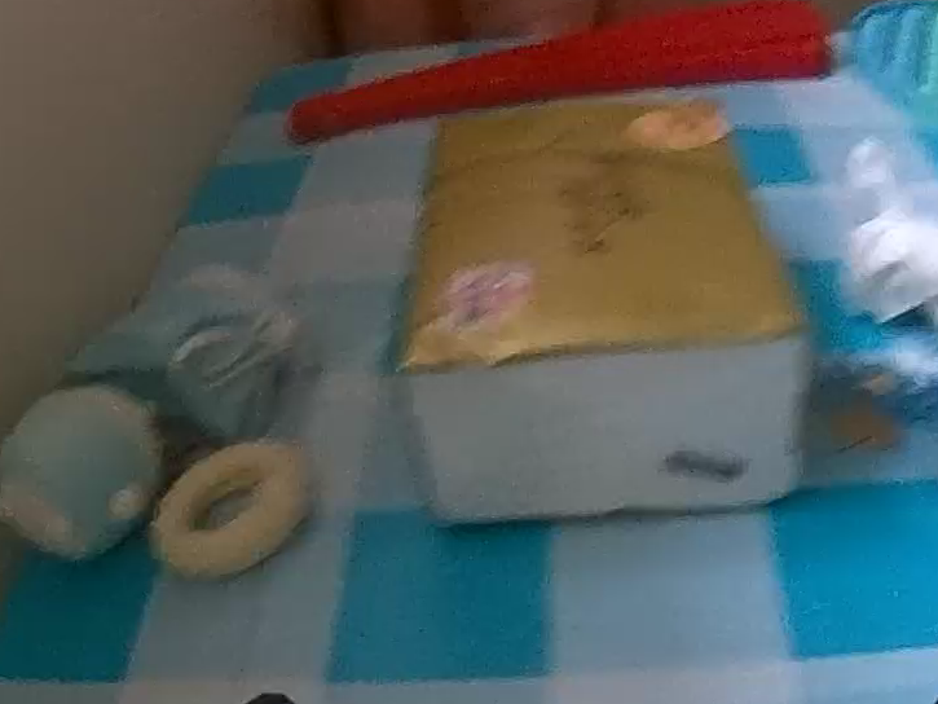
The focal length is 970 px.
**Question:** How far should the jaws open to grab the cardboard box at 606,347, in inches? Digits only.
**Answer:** 3.8

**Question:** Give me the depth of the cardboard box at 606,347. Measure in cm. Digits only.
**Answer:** 22.3

